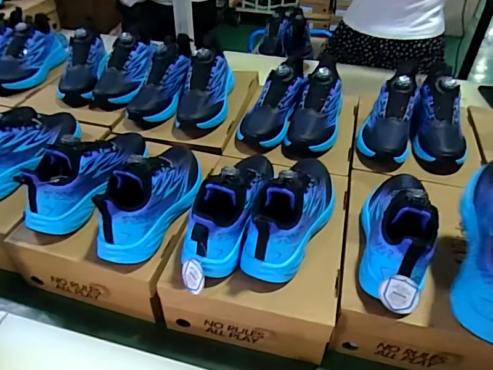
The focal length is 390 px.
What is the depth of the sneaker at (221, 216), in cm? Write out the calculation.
Edge pixels: (256, 155), (206, 277)
True size parallel to the image plane ≈ 20.5 cm
Size in pixels = √((256 - 206)² + (277 - 155)²) = 132 px
Distance = focal length × true size / size in pixels = 390 × 20.5 / 132 = 60.6 cm
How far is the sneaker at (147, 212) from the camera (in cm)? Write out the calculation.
Edge pixels: (184, 146), (99, 258)
True size parallel to the image plane ≈ 22.4 cm
Size in pixels = √((184 - 99)² + (258 - 146)²) = 141 px
Distance = focal length × true size / size in pixels = 390 × 22.4 / 141 = 62.0 cm
